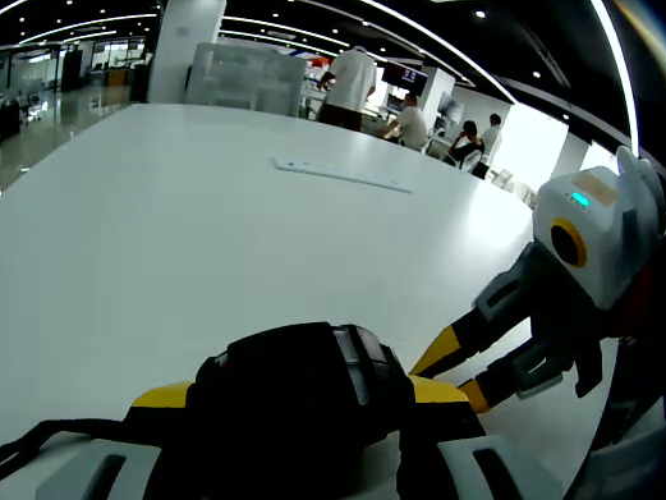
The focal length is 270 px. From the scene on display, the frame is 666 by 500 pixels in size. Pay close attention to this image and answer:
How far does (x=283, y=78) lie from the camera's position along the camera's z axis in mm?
921

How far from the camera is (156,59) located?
9.852 feet

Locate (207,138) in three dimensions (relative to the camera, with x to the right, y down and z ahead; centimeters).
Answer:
(-24.5, -22.3, 46.6)

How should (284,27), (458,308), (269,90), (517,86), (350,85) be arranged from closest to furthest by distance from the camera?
1. (458,308)
2. (269,90)
3. (350,85)
4. (517,86)
5. (284,27)

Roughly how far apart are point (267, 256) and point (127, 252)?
12.9 centimetres

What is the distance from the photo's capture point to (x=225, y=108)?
0.801 m

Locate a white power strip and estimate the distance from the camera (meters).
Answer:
(339, 174), 0.491 meters

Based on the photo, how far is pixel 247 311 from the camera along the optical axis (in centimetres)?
18.5

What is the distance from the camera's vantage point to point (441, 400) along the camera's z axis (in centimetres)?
8.0

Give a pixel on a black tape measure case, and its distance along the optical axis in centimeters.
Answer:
(302, 407), 6.9 centimeters

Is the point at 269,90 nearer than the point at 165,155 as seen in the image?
No

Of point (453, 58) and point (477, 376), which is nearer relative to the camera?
point (477, 376)

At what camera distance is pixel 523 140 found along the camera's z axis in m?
4.177

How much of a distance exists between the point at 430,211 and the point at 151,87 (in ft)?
16.473

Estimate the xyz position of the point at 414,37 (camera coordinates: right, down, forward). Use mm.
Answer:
(1664, -4036, 3844)

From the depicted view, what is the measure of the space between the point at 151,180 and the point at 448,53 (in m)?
5.976

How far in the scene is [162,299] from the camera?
163 mm

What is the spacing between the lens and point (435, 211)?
0.511 meters

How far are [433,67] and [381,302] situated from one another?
6.508 metres
